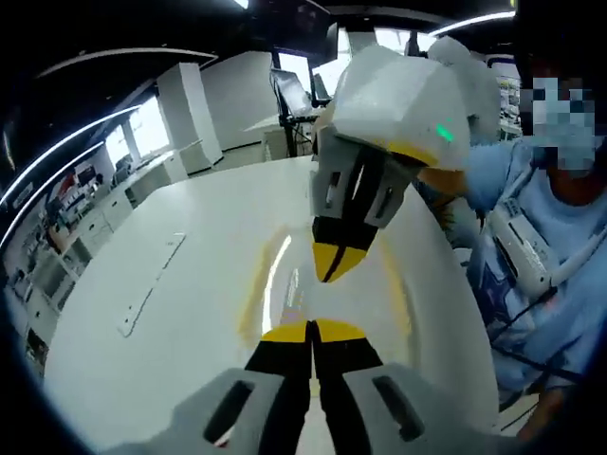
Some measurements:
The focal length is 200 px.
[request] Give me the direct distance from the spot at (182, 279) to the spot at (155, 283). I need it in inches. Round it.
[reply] 3
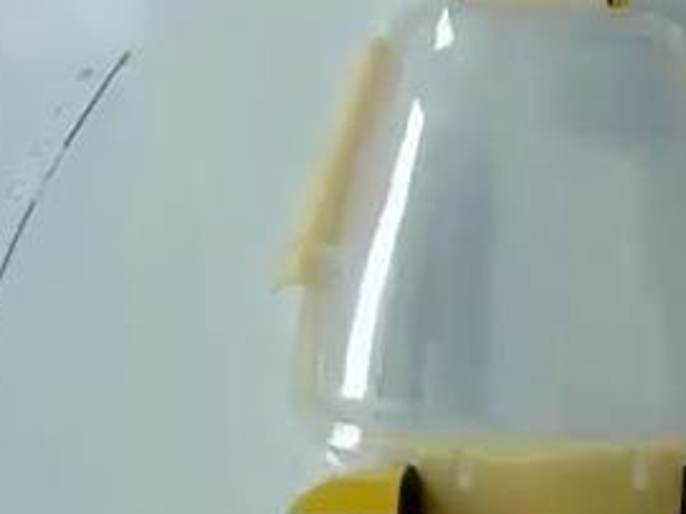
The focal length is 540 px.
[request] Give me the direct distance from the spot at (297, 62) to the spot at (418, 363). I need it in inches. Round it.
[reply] 10
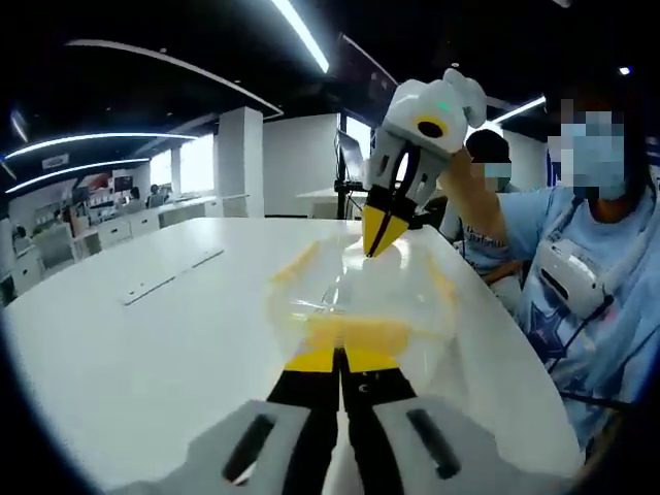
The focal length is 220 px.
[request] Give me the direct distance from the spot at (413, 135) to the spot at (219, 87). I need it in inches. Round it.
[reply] 161
